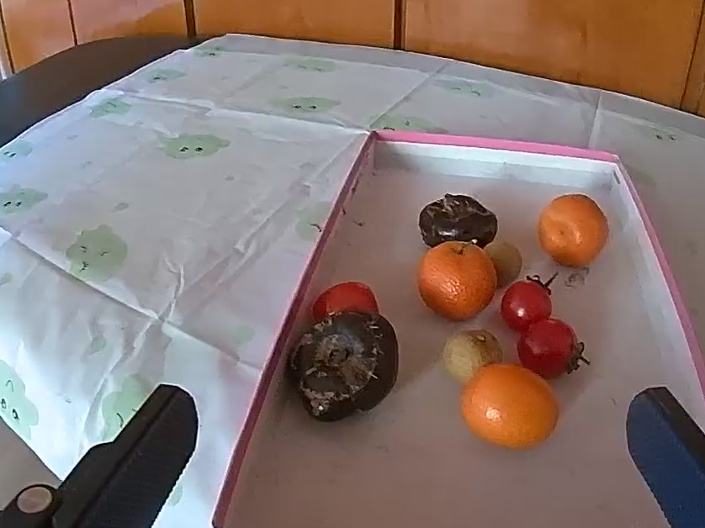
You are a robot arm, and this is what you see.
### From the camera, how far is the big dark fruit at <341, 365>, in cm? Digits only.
20.5

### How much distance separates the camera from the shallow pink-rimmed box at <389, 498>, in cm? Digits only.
18.3

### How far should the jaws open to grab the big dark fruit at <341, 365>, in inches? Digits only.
1.8

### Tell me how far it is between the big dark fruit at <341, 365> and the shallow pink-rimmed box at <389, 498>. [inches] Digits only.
2.3

